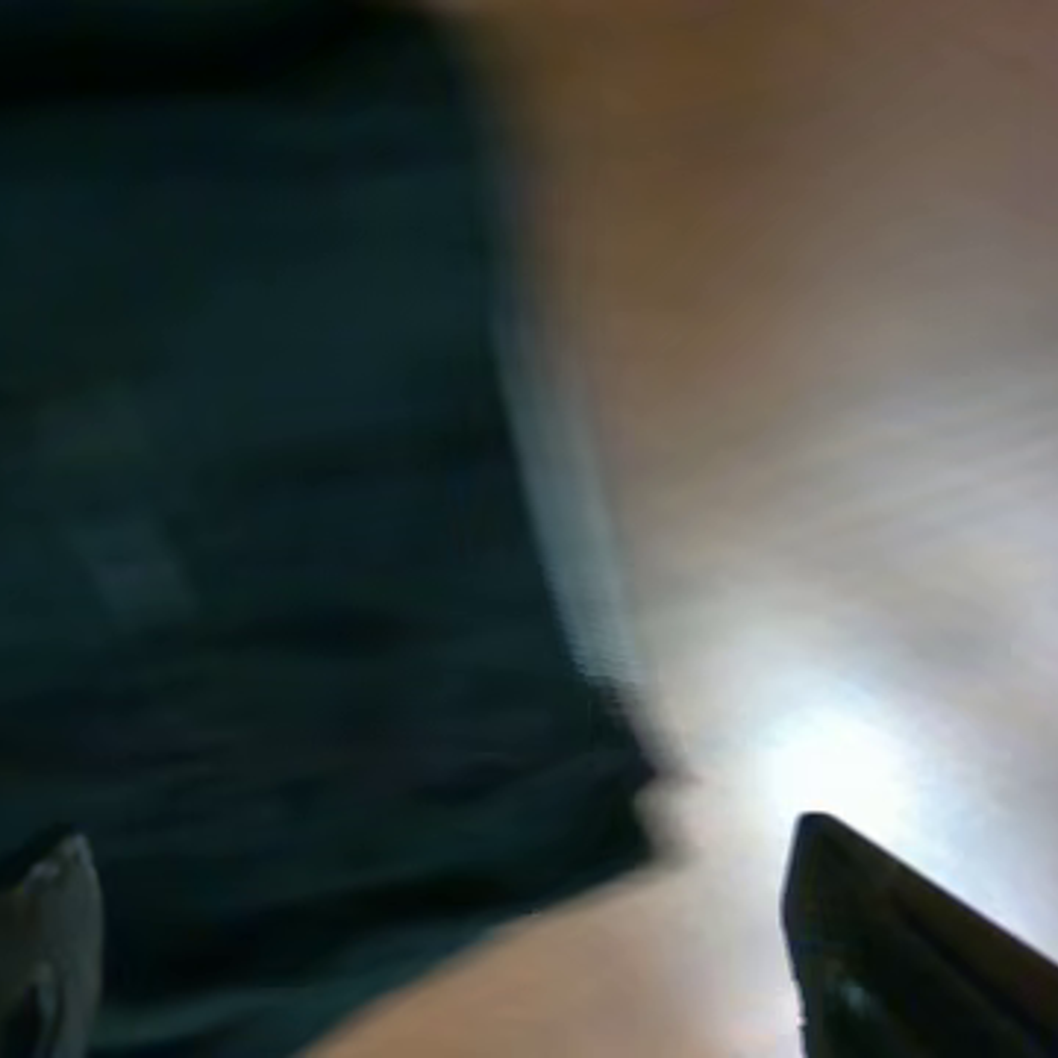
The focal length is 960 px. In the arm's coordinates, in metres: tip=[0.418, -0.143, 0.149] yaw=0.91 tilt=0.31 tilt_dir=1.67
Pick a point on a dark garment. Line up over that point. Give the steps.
Dark garment: at (19, 527)
Where the gripper would land: (311, 517)
Gap right in the image ≈ -0.068 m
Gap up in the image ≈ 0.001 m
Image right, in the arm's axes = (cos(yaw), sin(yaw)) = (cos(0.91), sin(0.91)) = (0.614, 0.790)
Image up, in the arm's axes = (-sin(yaw), cos(yaw)) = (-0.790, 0.614)
Move = gap right × image right + gap up × image up = -0.068 × (0.614, 0.790) + 0.001 × (-0.790, 0.614) = (-0.043, -0.053) m
Goal = tip + move = (0.418, -0.143) + (-0.043, -0.053) = (0.375, -0.196) m
Length of the move = √((-0.043)² + (-0.053)²) = 0.068 m
Lined up to begin with (within 0.02 m)? 0.068 ≥ 0.02, so no
